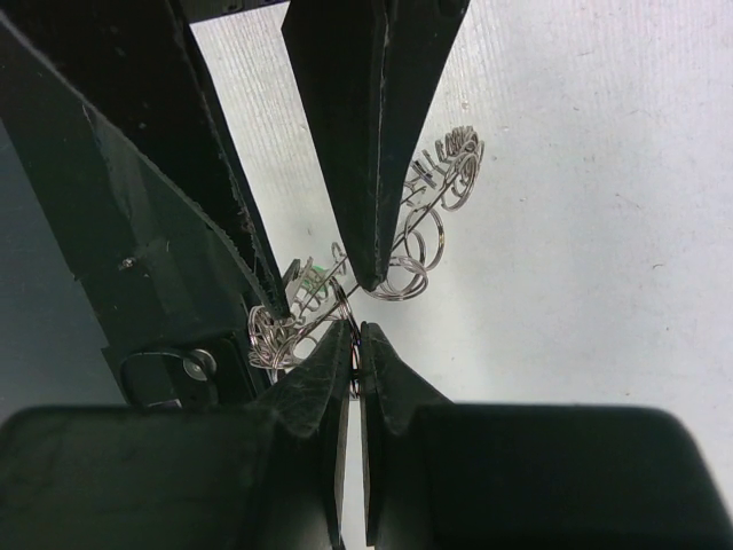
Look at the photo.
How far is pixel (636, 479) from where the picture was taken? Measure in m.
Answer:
Roughly 0.030 metres from the viewpoint.
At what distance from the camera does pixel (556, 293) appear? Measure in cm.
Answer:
Around 35.7 centimetres.
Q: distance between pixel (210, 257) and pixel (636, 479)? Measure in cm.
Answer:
I get 37.5 centimetres.
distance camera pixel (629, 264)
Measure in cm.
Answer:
Looks like 34.5 centimetres.
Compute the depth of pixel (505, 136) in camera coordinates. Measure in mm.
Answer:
I'd estimate 326 millimetres.
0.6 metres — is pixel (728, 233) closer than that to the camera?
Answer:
yes
